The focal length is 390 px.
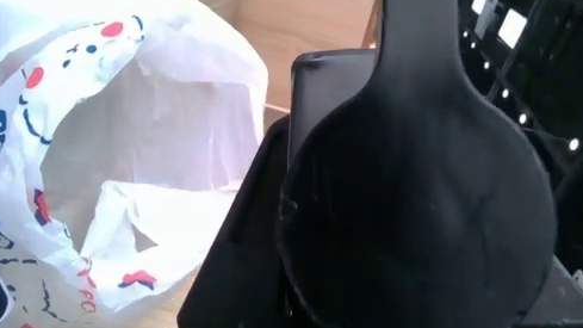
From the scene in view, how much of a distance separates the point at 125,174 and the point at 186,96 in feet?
0.361

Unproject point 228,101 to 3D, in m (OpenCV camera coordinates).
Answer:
(-0.069, -0.070, 0.439)

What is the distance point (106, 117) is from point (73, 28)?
0.163 metres

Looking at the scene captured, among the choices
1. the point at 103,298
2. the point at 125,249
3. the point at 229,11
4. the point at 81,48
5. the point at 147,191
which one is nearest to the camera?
the point at 81,48

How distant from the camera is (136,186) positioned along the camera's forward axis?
0.453 meters

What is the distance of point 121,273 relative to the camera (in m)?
0.326

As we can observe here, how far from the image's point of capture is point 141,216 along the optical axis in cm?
43.8

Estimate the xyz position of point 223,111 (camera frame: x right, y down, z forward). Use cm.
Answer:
(-7.5, -6.0, 44.6)

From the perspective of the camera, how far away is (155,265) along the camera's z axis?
352mm

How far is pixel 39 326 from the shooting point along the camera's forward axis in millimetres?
328

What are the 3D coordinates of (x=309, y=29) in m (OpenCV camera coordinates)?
(0.035, -0.255, 0.723)

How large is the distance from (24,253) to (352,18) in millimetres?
616

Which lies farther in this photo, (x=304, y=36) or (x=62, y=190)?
(x=304, y=36)

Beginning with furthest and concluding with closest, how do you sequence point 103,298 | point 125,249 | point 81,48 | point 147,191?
point 147,191 → point 125,249 → point 103,298 → point 81,48

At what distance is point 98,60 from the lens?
0.234 m

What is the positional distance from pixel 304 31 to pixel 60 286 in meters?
0.590

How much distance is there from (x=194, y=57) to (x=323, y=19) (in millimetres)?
410

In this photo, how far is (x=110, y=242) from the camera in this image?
379 mm

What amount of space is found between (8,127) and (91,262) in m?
0.136

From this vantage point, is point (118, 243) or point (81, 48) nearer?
point (81, 48)

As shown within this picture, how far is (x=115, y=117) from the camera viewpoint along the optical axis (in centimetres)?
42.5

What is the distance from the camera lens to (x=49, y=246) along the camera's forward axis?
25.2 centimetres

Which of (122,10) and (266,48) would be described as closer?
(122,10)
